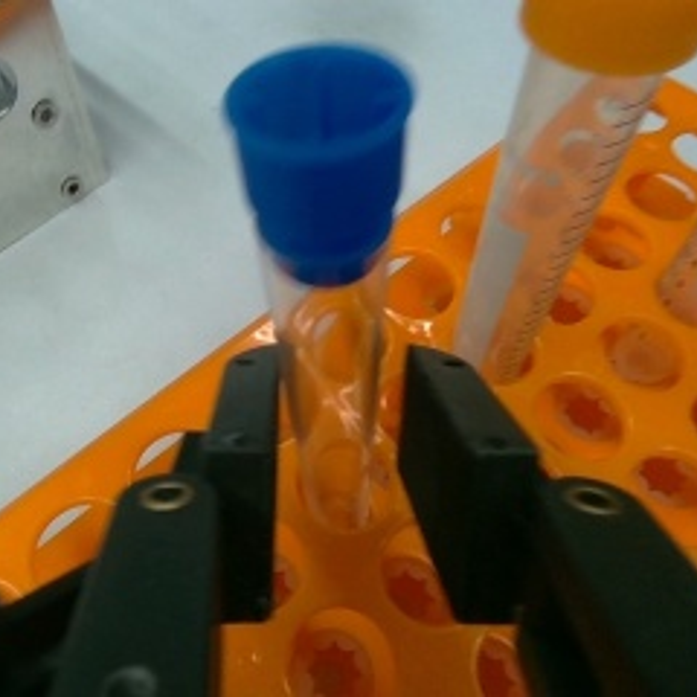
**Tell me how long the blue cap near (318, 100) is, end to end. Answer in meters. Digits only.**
0.02

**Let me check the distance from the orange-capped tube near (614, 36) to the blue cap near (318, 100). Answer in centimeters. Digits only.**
4

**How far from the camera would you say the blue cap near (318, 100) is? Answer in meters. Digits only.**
0.05

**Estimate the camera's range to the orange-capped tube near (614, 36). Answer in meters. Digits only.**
0.07

